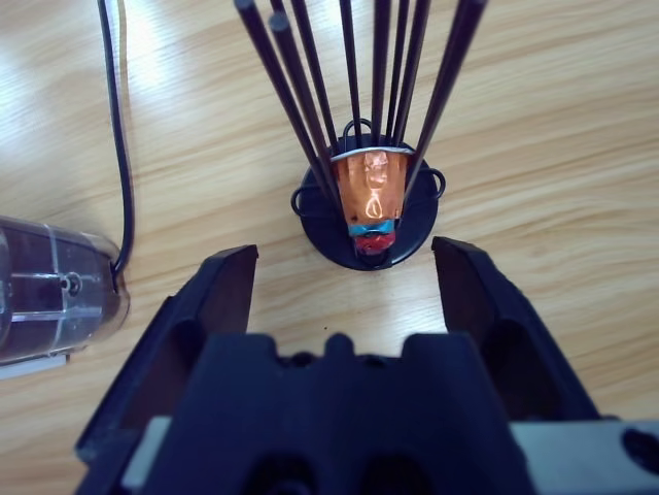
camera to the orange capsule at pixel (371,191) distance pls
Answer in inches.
That's 5.2 inches.
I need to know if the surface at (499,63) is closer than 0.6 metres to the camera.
Yes.
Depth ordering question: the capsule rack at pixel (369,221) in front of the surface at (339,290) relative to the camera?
Yes.
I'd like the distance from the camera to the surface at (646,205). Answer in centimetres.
I'd say 23.0 centimetres.
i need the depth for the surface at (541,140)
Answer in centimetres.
That's 24.1 centimetres.
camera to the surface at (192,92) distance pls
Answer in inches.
Estimated at 10.8 inches.
